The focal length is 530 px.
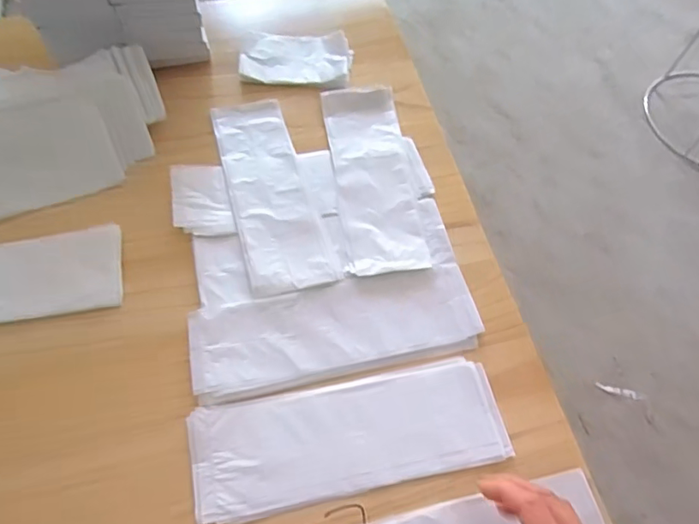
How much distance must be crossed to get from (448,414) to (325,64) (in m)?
0.42

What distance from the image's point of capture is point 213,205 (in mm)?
539

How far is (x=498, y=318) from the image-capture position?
506mm

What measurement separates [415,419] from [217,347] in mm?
183

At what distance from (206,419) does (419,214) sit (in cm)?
28.3

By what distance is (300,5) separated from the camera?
0.70 m

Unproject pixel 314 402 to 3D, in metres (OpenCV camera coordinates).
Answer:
(-0.030, 0.120, 0.456)

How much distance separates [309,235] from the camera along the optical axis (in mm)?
532

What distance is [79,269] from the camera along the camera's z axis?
50.6 cm

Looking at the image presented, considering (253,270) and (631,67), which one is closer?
(253,270)

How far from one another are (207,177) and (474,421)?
35.3cm

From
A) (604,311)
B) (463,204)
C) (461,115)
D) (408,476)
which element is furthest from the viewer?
(461,115)

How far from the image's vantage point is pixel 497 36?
1370mm

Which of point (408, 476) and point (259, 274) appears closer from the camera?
point (408, 476)

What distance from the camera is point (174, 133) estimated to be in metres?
0.58

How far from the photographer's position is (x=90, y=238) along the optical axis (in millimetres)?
515

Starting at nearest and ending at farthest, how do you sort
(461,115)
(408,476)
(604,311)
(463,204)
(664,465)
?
(408,476) → (463,204) → (664,465) → (604,311) → (461,115)

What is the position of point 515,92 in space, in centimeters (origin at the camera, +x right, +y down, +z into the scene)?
(39.9, -40.9, 128.5)

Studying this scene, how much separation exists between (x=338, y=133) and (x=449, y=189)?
0.457ft

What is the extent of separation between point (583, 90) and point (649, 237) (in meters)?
0.43

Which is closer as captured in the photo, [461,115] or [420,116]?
[420,116]

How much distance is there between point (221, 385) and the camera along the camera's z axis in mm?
456

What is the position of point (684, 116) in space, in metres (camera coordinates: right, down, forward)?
(0.795, -0.344, 1.267)
